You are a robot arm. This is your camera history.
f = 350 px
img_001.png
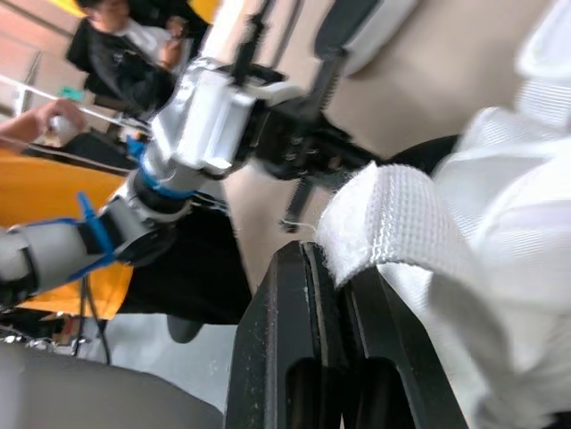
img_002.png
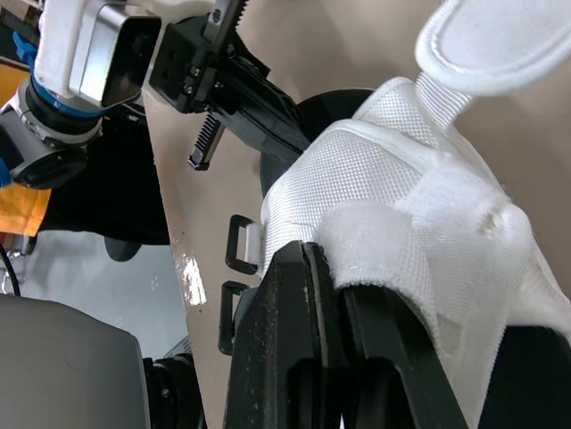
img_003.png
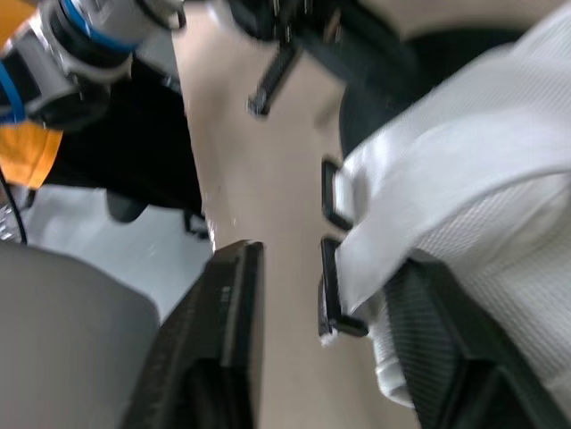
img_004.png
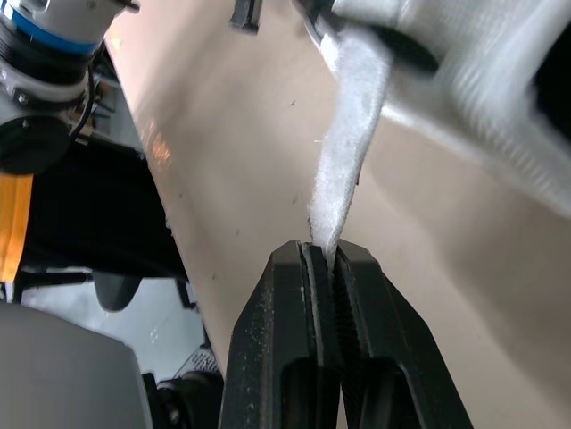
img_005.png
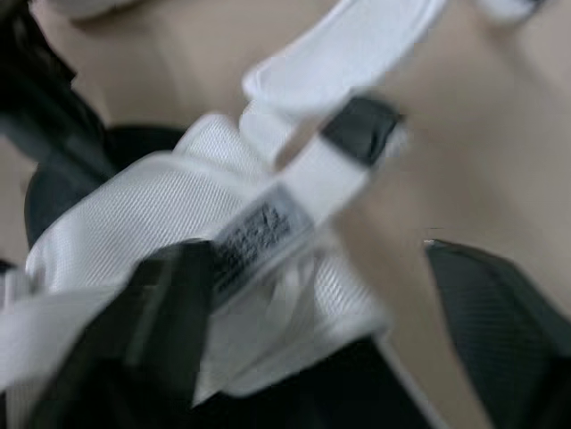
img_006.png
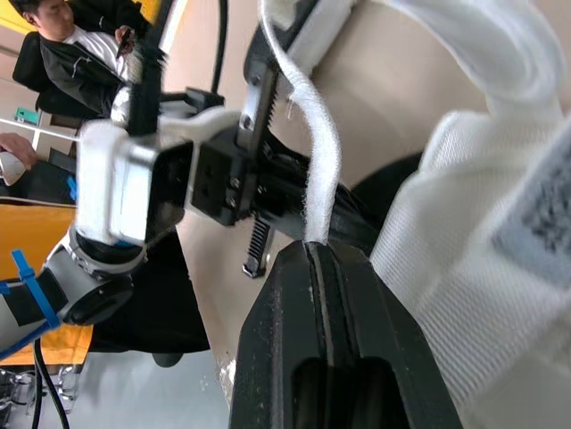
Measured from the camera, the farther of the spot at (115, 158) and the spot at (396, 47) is the spot at (396, 47).
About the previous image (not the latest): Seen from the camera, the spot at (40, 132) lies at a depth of 0.132 metres.
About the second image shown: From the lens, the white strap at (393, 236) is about 0.071 metres away.
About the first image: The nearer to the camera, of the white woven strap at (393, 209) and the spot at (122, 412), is the white woven strap at (393, 209).
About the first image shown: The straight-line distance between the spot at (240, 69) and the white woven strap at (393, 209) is 0.125 metres.
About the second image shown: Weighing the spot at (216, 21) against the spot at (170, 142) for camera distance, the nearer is the spot at (216, 21).
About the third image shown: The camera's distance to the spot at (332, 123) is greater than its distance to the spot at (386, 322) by 0.116 metres.
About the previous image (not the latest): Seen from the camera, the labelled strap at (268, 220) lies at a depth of 0.096 metres.
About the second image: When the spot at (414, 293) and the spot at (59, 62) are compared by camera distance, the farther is the spot at (59, 62).
